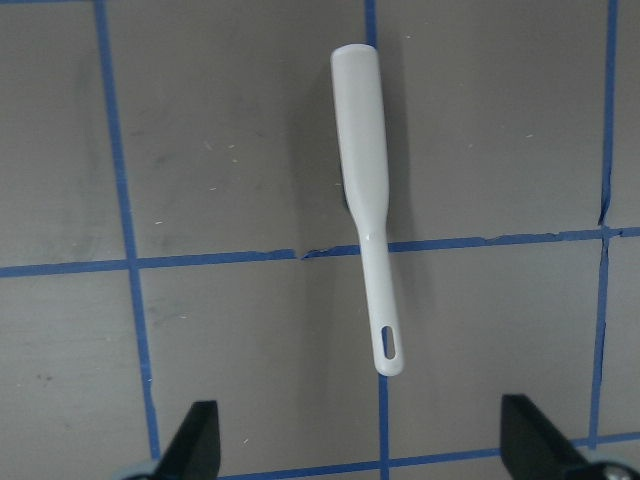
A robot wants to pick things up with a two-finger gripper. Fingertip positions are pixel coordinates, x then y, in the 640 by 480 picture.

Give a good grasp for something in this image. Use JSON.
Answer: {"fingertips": [[335, 211], [397, 204]]}

